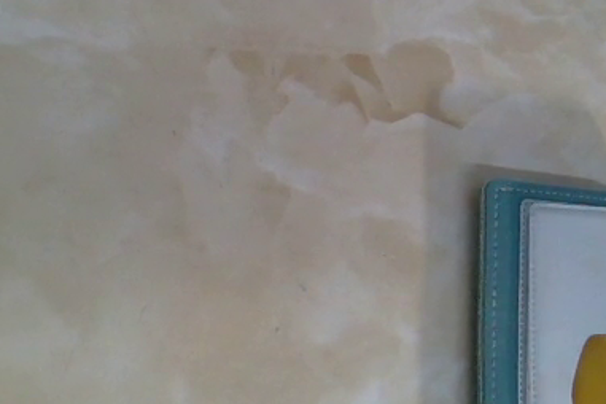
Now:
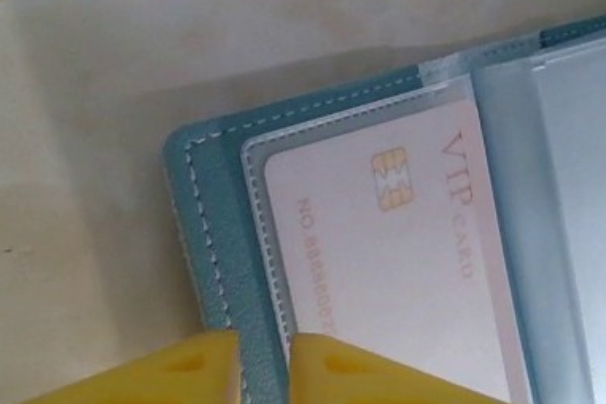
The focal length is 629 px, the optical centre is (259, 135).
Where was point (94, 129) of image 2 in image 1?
[433, 198]
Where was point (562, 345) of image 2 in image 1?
out of view
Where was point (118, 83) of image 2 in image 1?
[447, 175]
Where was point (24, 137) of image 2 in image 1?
[401, 195]
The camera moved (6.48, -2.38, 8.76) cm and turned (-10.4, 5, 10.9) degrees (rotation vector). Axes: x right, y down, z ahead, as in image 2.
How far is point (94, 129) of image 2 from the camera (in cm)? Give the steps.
Same point in image 1: (433, 198)
Lens distortion: small
Corrected for the turn = (433, 198) rotated by (10.4, -5, -10.9) degrees = (374, 56)
Parallax in x = 374 - 94 = 280 px
Pixels from centre = 374 - 259 = 115 px
Depth = (focal length * move right - pixels from centre * move ahead) / parallax = (629 * 6.48 - 115 * 8.76) / 280 = (4075.92 - 1007.4) / 280 = 3068.52 / 280 = 11.0 cm
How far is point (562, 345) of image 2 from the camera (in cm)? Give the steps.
Same point in image 1: out of view, so can't triangulate
Estimated depth ≈ 14.5 cm
